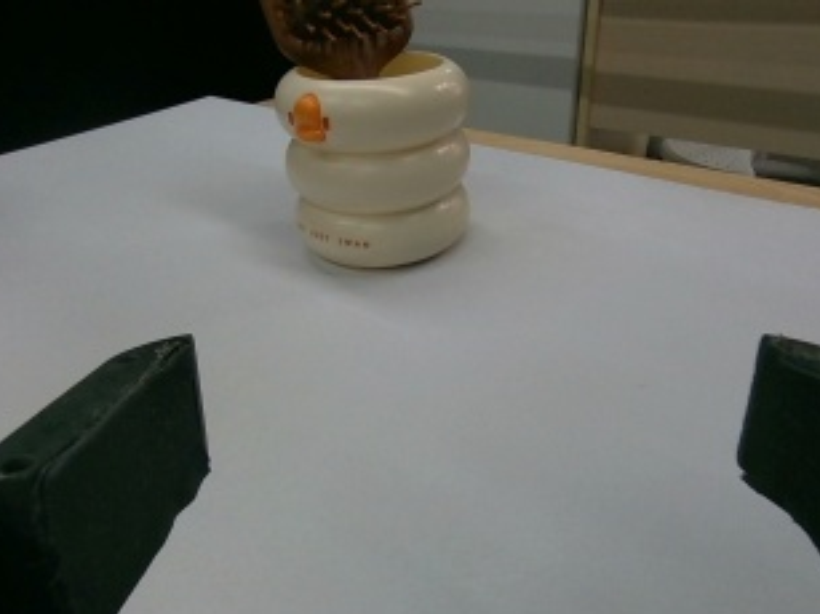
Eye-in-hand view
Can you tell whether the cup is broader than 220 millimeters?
no
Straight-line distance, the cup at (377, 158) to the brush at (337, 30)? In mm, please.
71 millimeters
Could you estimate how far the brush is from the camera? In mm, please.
295 millimeters
